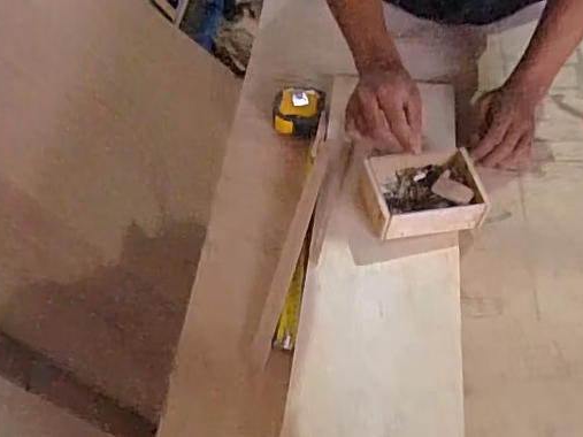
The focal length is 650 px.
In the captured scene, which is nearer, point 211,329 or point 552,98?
point 211,329

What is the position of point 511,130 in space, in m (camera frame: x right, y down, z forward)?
(0.310, -0.125, 0.938)

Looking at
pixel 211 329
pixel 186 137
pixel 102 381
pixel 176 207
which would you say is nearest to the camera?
pixel 211 329

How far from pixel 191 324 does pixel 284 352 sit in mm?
119

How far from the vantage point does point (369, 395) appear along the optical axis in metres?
0.724

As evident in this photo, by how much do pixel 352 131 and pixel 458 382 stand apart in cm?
34.5

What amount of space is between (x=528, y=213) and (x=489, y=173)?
7.8 cm

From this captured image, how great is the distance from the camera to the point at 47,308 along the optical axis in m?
1.229

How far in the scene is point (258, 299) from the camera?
2.648ft

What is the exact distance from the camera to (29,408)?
1.075m

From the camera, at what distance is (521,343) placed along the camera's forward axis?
0.786 metres

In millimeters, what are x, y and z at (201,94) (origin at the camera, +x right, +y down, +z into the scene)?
(-261, -359, 1887)

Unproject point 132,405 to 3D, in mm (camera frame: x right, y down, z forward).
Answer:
(-313, 368, 1275)

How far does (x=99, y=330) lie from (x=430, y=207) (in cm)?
72.1

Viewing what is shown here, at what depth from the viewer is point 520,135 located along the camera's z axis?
0.937 meters

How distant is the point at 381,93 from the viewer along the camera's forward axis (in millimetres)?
850

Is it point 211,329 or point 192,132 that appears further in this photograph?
point 192,132

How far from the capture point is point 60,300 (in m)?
1.240

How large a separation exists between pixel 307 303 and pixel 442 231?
20.2cm

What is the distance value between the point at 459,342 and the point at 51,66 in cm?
135.5

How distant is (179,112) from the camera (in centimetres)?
185.5

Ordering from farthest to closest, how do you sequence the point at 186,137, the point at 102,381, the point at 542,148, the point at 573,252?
the point at 186,137 > the point at 102,381 > the point at 542,148 > the point at 573,252

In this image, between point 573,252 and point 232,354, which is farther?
point 573,252
